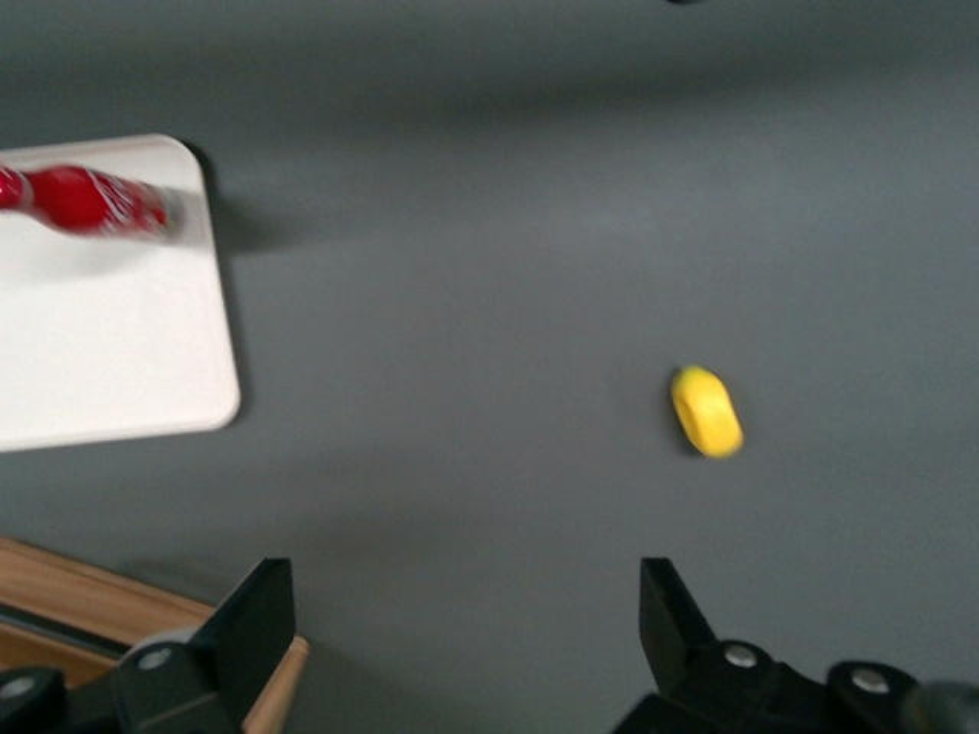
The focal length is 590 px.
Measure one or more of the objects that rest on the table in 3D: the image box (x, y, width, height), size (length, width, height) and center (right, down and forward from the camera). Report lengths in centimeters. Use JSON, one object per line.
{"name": "yellow toy", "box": [672, 365, 71, 94], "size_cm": [8.2, 4.5, 5.0], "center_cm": [19.2, 3.9, 53.4]}

